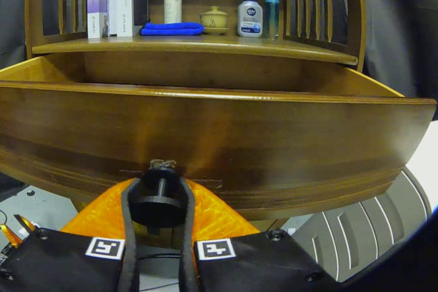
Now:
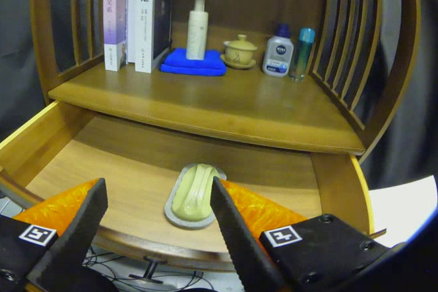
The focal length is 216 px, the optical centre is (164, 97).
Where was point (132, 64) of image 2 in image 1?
[114, 35]
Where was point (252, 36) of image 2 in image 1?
[224, 8]
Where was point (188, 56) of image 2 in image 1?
[167, 23]
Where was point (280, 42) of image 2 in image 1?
[249, 5]
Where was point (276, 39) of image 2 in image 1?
[245, 3]
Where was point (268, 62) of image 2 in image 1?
[241, 25]
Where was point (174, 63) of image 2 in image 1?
[154, 27]
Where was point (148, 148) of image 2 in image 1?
hidden
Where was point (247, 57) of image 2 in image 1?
[221, 22]
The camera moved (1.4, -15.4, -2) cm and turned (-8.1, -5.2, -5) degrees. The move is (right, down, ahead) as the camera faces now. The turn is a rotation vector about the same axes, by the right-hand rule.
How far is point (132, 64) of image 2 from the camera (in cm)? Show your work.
Same point in image 1: (114, 35)
Lens distortion: too large to triangulate
Depth ≈ 47.6 cm
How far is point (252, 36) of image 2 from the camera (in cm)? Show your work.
Same point in image 1: (224, 8)
Lens distortion: too large to triangulate
Depth ≈ 50.2 cm
